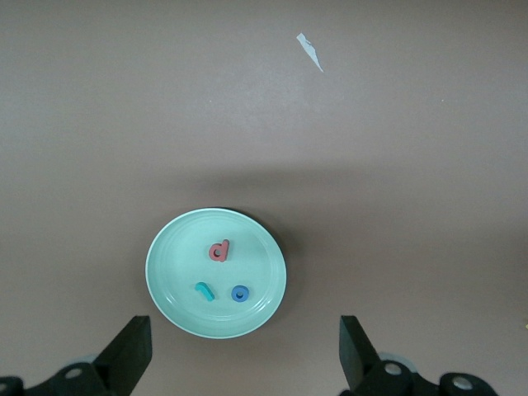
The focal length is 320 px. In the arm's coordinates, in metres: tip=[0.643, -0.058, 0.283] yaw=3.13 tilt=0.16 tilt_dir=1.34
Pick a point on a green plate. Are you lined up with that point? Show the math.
Green plate: at (170, 247)
Spot straight below the gripper: (266, 194)
Error right in the image: about -0.140 m
Error up in the image: about -0.074 m
Image right, in the arm's axes = (cos(yaw), sin(yaw)) = (cos(3.13), sin(3.13)) = (-1.000, 0.012)
Image up, in the arm's axes = (-sin(yaw), cos(yaw)) = (-0.012, -1.000)
Move = error right * image right + error up * image up = -0.140 * (-1.000, 0.012) + (-0.074) * (-0.012, -1.000) = (0.141, 0.072) m
Target = tip + move = (0.643, -0.058) + (0.141, 0.072) = (0.784, 0.014) m
Distance to move = sqrt(0.141^2 + 0.072^2) = 0.158 m
Lined up (within 0.02 m)? 0.158 >= 0.02, so no
